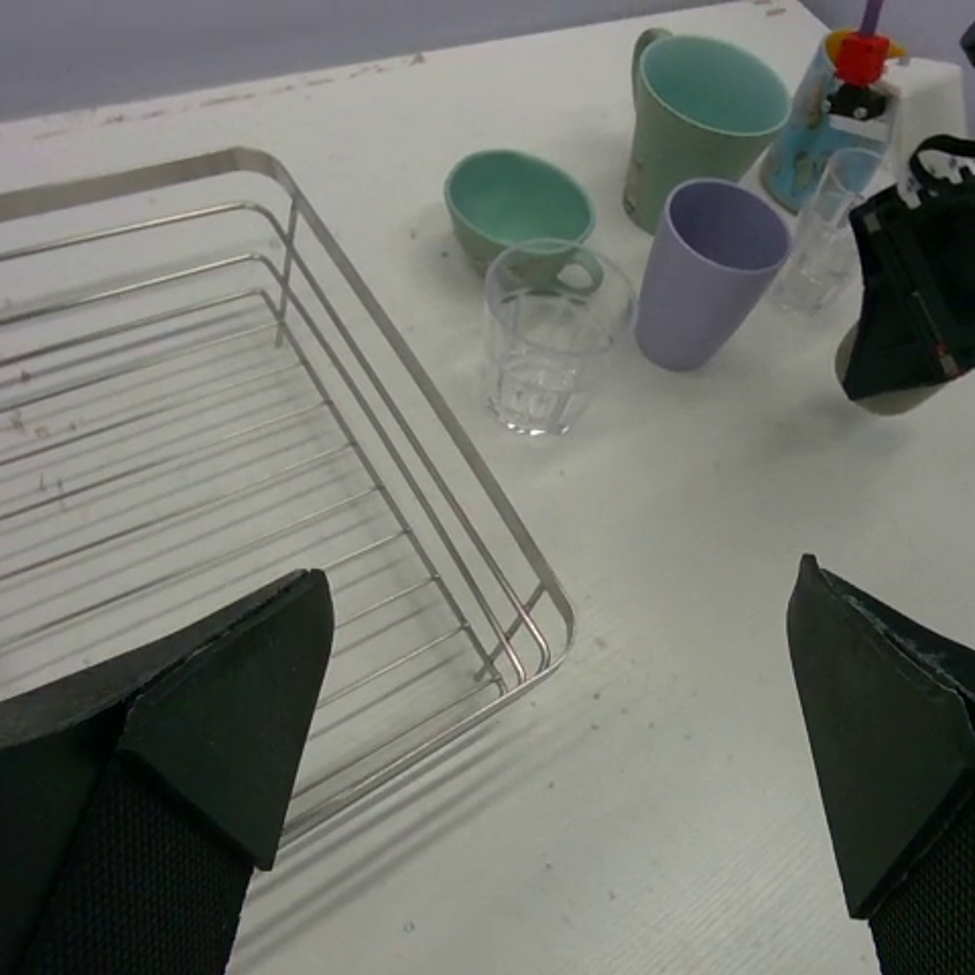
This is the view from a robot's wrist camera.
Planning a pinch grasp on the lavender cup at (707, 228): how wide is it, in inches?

2.6 in

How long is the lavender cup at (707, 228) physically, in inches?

4.7 in

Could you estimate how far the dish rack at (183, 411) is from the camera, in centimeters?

43.5 cm

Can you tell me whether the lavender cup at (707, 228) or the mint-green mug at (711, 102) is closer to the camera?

the lavender cup

